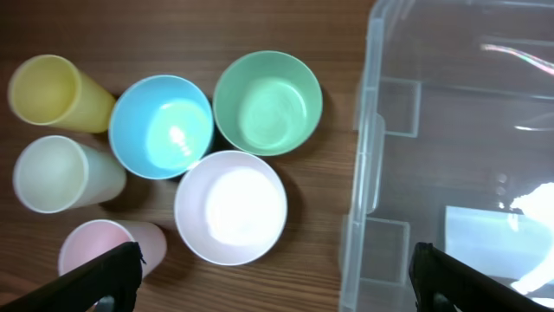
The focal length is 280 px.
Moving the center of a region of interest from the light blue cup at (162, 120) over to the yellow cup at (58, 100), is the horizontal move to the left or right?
left

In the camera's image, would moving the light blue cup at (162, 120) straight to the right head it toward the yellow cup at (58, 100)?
no

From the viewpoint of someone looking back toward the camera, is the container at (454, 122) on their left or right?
left

